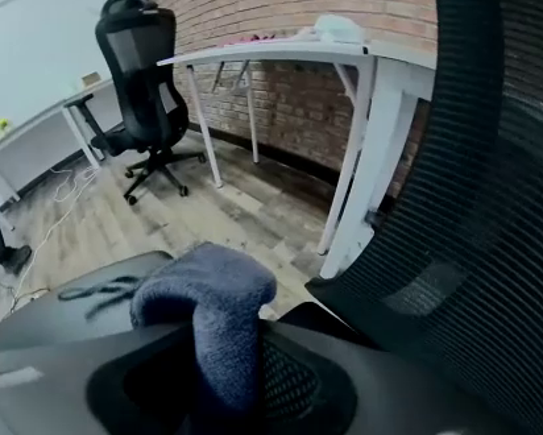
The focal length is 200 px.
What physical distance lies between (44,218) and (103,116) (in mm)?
1380

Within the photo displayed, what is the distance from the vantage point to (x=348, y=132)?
0.95 meters

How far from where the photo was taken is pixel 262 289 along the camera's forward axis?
94mm

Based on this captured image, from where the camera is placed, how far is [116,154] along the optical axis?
2.847ft

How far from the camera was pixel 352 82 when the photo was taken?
0.48 metres

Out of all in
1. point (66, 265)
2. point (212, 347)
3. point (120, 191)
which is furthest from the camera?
point (120, 191)

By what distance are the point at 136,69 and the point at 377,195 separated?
4.134ft

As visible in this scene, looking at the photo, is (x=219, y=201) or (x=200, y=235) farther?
(x=219, y=201)

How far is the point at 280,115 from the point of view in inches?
45.19

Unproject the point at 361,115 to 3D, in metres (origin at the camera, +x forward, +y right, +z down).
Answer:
(0.446, 0.222, -0.240)

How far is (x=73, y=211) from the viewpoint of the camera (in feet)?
3.54

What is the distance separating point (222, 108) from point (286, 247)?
1203mm

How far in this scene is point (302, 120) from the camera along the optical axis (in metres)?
1.08

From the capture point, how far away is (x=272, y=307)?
28.30 inches

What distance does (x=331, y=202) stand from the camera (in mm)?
1103

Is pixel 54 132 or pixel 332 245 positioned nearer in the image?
pixel 332 245

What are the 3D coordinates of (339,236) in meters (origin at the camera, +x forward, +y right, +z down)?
(0.613, 0.208, 0.057)

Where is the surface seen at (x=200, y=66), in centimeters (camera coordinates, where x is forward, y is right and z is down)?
(125.4, -48.6, -116.8)

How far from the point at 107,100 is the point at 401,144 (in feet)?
8.99

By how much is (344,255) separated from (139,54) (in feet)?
3.82

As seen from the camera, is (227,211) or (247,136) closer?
(227,211)

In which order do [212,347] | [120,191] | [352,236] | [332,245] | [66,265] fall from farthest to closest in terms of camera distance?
[120,191]
[66,265]
[332,245]
[352,236]
[212,347]

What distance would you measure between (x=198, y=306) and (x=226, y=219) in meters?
0.96
